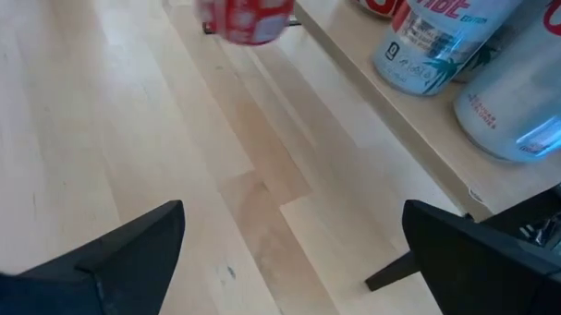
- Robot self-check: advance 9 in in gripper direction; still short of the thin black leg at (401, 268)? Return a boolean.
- false
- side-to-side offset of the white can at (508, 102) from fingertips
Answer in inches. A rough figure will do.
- right 5 in
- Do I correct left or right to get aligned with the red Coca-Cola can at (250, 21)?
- left
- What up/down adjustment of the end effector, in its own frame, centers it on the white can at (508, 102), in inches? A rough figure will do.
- up 1 in
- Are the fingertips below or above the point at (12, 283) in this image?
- above
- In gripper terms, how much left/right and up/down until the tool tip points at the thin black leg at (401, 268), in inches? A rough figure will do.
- right 4 in; down 4 in
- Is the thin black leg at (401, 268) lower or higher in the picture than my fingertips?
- lower
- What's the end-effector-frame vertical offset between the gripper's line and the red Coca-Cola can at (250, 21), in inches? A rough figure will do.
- up 3 in
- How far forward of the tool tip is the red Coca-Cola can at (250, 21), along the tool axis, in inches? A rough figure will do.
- around 4 in
